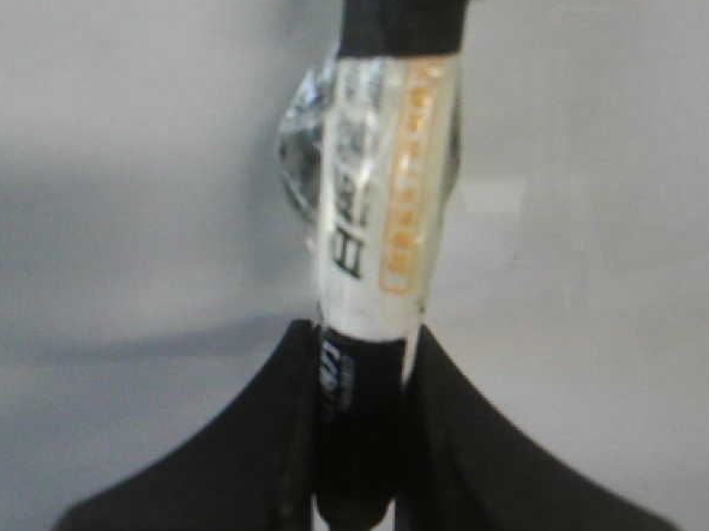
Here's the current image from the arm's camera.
Let me know the depth of pixel 691,247. [m] A rough figure will do. Number only.
0.14

Please report the distance between the lens and the marker at 378,201. [m] A rough figure will do. Number only.
0.09

I need the actual distance from the marker at 378,201 to pixel 356,336, not the on-screen one. [m] A rough figure will do. Number only.
0.02

Range to pixel 402,211? [m] A rough figure will do. Number only.
0.09

How far away does pixel 688,77 sit from the point where this was shot? [m] A rough figure will do. Number only.
0.11

camera distance: pixel 295,106 less than pixel 199,318? Yes or no?
Yes.

How far away does pixel 436,394 sit from the point where this was shot? [m] A rough figure will do. Number only.
0.09

Estimate the true distance between pixel 199,318 and pixel 691,247. [m] A rough figure will do. Number only.
0.12

